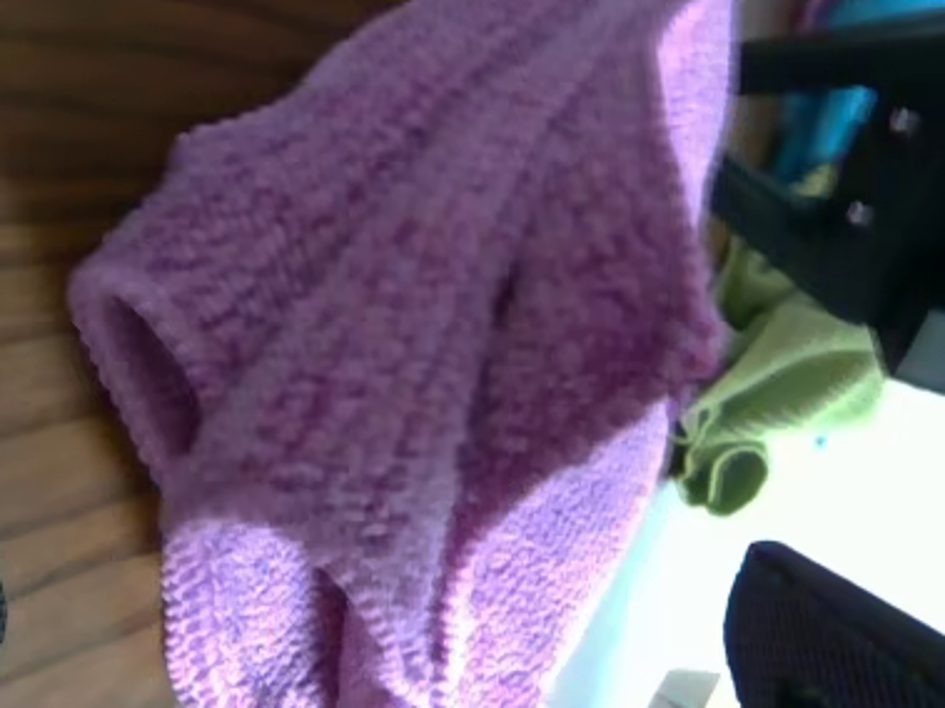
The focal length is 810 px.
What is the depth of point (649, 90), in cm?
9.7
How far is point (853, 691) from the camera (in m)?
0.071
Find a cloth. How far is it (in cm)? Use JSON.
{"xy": [395, 315], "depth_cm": 8.1}
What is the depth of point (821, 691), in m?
0.076
